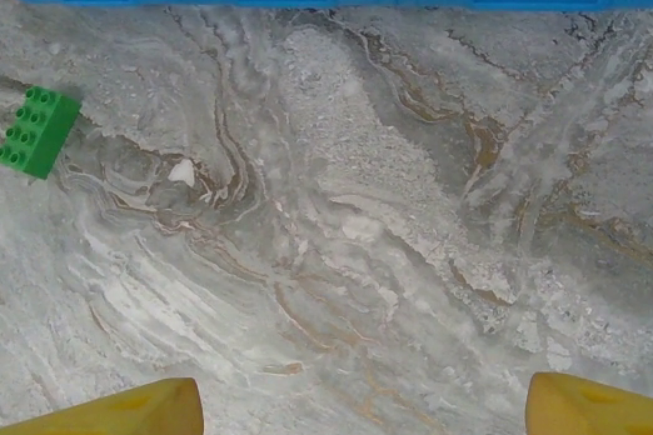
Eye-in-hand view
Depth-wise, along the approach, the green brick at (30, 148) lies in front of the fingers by 26.8 centimeters.
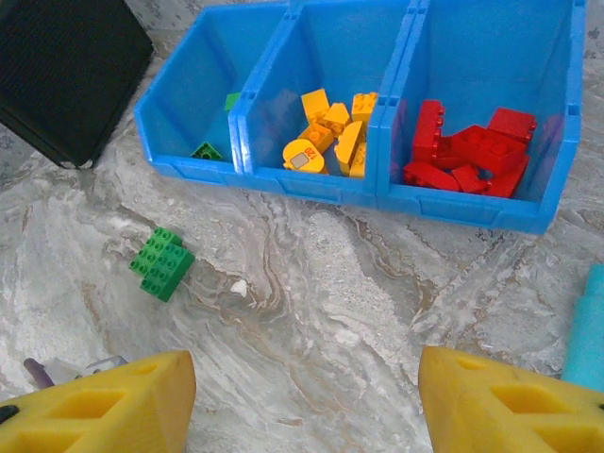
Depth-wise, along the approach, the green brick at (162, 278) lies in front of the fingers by 28.8 centimeters.
